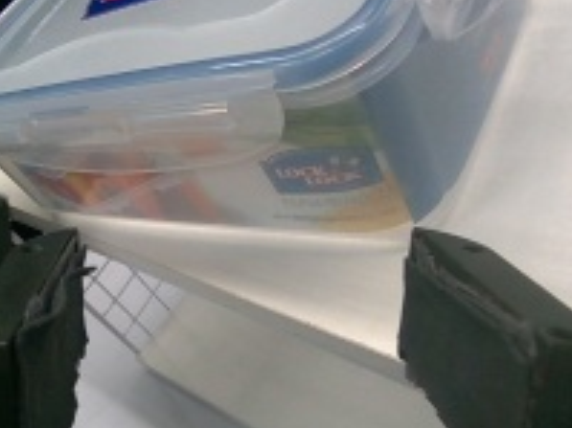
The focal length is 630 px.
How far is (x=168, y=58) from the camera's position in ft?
0.525

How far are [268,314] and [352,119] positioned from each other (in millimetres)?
65

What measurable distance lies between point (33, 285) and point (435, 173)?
111 mm

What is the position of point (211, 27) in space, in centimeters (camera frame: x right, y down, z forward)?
(-1.9, -4.7, 16.0)

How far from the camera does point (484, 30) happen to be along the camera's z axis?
0.579 ft

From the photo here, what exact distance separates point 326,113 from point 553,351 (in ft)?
0.280

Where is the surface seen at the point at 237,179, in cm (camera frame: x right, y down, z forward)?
(-1.5, -1.0, 18.0)

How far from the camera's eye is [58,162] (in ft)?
0.720

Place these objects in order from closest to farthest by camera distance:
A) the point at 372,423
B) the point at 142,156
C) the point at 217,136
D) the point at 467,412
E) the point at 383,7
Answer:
the point at 467,412 → the point at 383,7 → the point at 217,136 → the point at 142,156 → the point at 372,423

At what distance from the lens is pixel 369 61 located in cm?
13.2

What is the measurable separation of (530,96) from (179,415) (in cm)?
32.1

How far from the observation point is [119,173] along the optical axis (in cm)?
20.7

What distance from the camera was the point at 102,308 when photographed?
0.530 meters

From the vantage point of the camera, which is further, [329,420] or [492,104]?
[329,420]

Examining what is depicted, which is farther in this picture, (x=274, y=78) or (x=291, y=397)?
(x=291, y=397)

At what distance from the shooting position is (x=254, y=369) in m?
0.407

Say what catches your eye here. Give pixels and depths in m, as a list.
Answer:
- container (231, 70): 0.143 m

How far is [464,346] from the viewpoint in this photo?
0.084 metres
